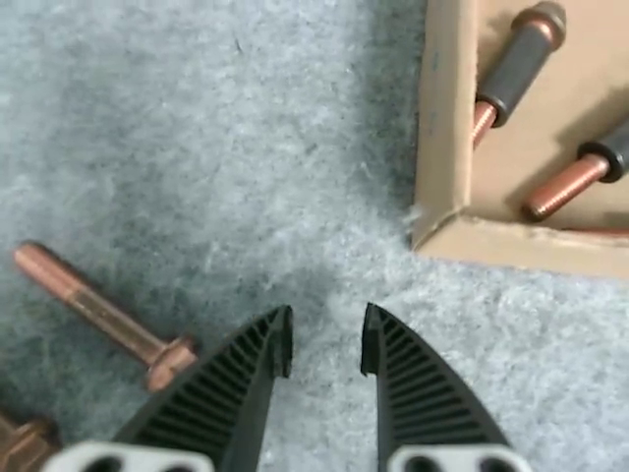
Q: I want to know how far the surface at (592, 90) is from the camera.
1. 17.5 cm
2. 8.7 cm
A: 1
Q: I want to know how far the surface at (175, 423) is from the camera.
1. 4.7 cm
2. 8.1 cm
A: 2
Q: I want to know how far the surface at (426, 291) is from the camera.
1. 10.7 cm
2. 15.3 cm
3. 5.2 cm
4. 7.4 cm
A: 2
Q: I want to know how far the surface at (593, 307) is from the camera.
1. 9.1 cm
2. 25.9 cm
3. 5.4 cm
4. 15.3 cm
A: 4
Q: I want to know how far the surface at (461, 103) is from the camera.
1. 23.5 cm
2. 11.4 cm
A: 2
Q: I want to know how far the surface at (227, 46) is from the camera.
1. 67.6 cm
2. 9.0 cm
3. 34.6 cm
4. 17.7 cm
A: 4
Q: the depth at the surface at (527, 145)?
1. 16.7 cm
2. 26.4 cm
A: 1
